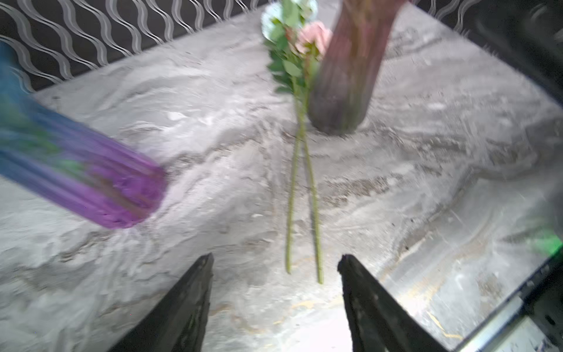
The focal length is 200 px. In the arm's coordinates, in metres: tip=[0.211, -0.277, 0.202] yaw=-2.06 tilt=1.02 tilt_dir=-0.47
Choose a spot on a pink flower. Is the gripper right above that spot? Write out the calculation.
Pink flower: pixel (315, 33)
Spot straight below the gripper: (280, 289)
Offset right in the image: about 0.081 m
Offset up in the image: about 0.411 m
Image right, in the arm's axes = (cos(yaw), sin(yaw)) = (cos(-2.06), sin(-2.06)) = (-0.470, -0.883)
Image up, in the arm's axes = (-sin(yaw), cos(yaw)) = (0.883, -0.470)
Move = offset right * image right + offset up * image up = 0.081 * (-0.470, -0.883) + 0.411 * (0.883, -0.470) = (0.325, -0.265) m
Goal = tip + move = (0.211, -0.277) + (0.325, -0.265) = (0.536, -0.542) m
Distance to move = sqrt(0.325^2 + (-0.265)^2) = 0.419 m
Lined up (within 0.02 m)? 0.419 >= 0.02, so no
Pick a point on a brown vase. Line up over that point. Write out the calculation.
Brown vase: pixel (344, 81)
Spot straight below the gripper: (280, 289)
Offset right in the image: about 0.091 m
Offset up in the image: about 0.216 m
Image right, in the arm's axes = (cos(yaw), sin(yaw)) = (cos(-2.06), sin(-2.06)) = (-0.470, -0.883)
Image up, in the arm's axes = (-sin(yaw), cos(yaw)) = (0.883, -0.470)
Move = offset right * image right + offset up * image up = 0.091 * (-0.470, -0.883) + 0.216 * (0.883, -0.470) = (0.148, -0.182) m
Goal = tip + move = (0.211, -0.277) + (0.148, -0.182) = (0.359, -0.459) m
Distance to move = sqrt(0.148^2 + (-0.182)^2) = 0.235 m
Already lined up (within 0.02 m)? 0.235 >= 0.02, so no
